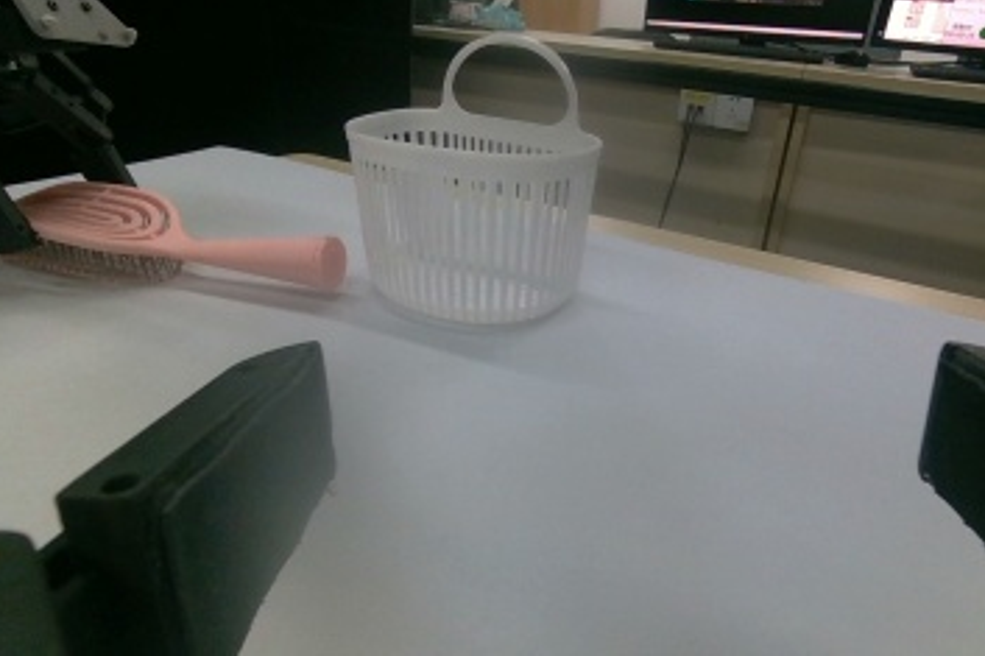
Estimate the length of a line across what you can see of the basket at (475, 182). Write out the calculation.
True span ~ 12.5 cm
Edges: (360, 201), (594, 163)
Apparent span = sqrt((594 - 360)**2 + (201 - 163)**2) = 237 px
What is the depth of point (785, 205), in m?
1.460
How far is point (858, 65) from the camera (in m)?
1.454
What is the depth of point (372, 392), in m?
0.271
